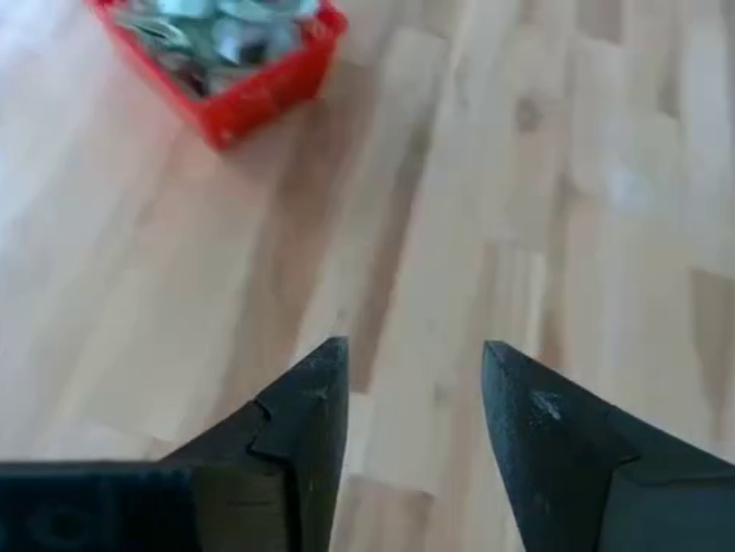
Comparing the basket seen at 259,100 with the point at 101,407, the object at greater depth is the basket seen at 259,100.
The camera's distance to the point at 398,407 comes out to 26.4 cm.
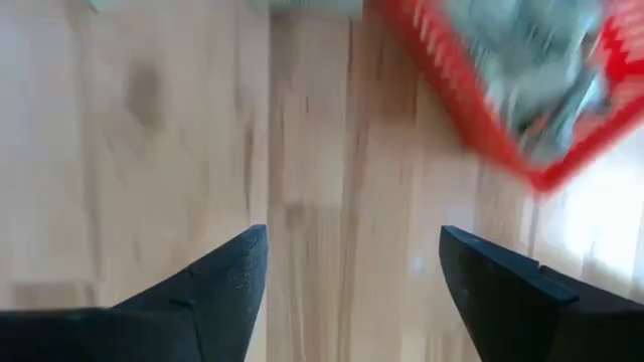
Comparing the point at 435,248 with the basket seen at 503,91, the object at greater depth is the point at 435,248.
The camera's distance to the point at 324,335 comes out to 20.6 cm.
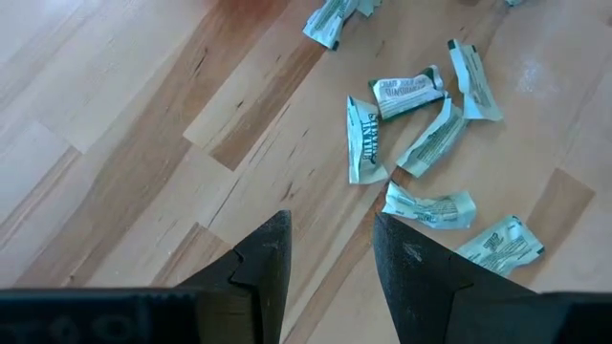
The camera's distance to the scattered sachets seen at 431,143 comes out to 21.2 cm.
